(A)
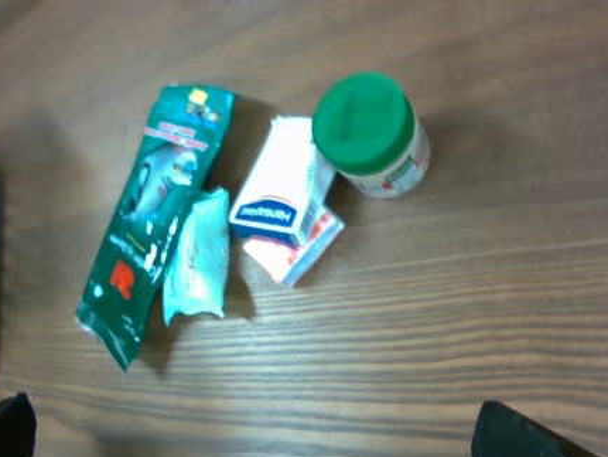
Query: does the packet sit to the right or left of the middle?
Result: Left
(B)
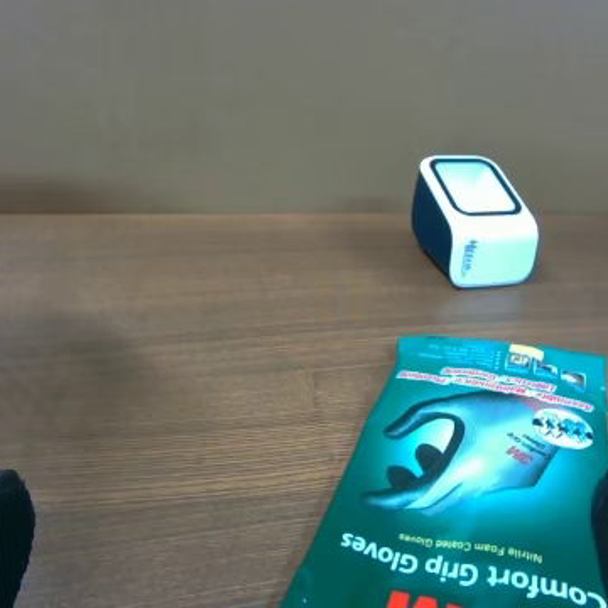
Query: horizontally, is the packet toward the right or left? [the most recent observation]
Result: Right
